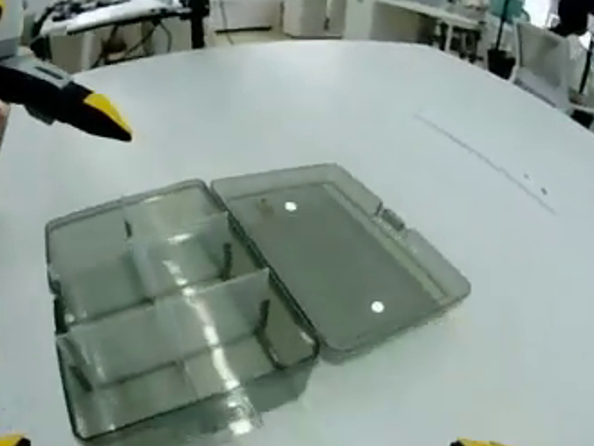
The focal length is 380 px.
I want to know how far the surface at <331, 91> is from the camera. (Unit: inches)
23.2 inches.
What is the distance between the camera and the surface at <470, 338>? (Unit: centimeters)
23.3 centimeters.
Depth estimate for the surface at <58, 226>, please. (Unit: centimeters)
21.7 centimeters.
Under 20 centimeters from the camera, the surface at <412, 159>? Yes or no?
No.
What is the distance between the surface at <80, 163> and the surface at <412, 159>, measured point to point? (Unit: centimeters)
37.1 centimeters.
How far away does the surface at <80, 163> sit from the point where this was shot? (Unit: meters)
0.368 meters.
